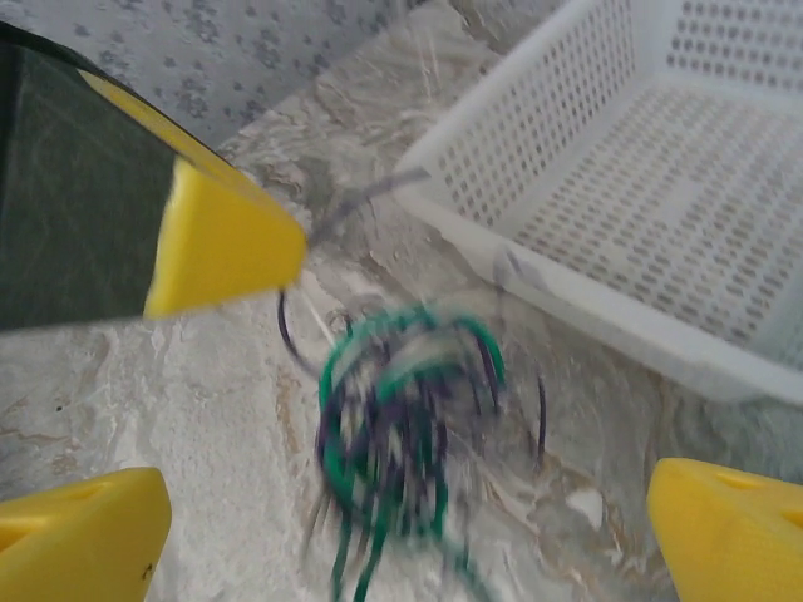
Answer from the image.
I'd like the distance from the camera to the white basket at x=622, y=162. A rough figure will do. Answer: 401 mm.
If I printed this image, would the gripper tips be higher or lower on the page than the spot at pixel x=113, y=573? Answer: Higher.
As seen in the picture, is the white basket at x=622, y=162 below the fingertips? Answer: No.
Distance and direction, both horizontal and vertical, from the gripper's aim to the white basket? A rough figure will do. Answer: 181 mm right; 5 mm up.
